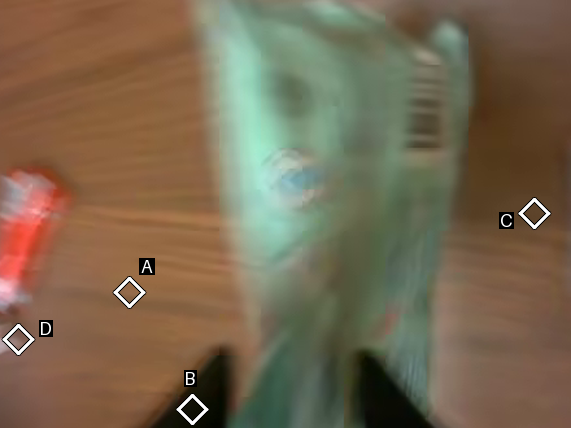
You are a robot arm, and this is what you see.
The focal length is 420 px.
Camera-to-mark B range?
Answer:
About 6.4 centimeters.
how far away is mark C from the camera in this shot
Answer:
About 19.6 centimeters.
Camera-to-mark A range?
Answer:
About 31.7 centimeters.
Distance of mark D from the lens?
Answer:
About 39.7 centimeters.
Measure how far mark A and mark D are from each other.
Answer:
About 16.5 centimeters.
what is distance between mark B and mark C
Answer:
About 19.0 centimeters.
